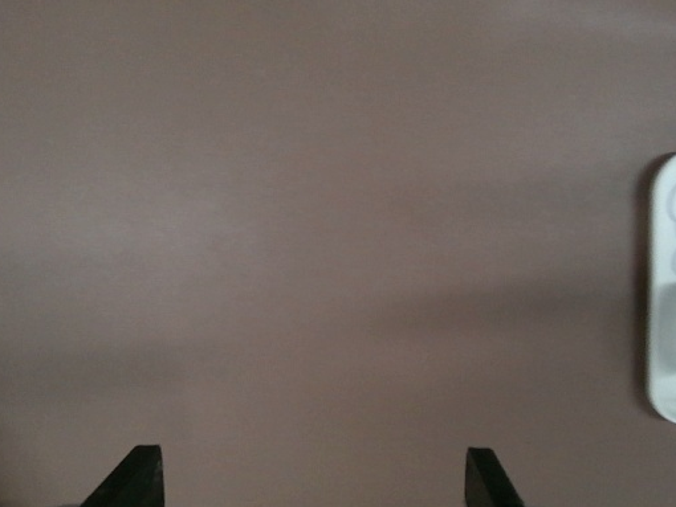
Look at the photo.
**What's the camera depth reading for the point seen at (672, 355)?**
408 millimetres

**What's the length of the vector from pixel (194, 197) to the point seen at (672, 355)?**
409 millimetres

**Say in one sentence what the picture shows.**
The picture shows a mostly bare brownish surface with part of a rounded white object at the right and two dark gripper tips at the bottom.

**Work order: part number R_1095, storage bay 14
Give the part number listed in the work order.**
R_1095

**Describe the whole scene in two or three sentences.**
A plain brownish-grey surface with soft, blurry highlights fills most of the view. A white object with rounded corners is partly visible at the right edge, casting a dark shadow beside it. Two dark gripper fingertips poke in from the bottom edge.

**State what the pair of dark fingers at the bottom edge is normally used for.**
Gripping and holding objects

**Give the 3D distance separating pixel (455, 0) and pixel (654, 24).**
153 millimetres

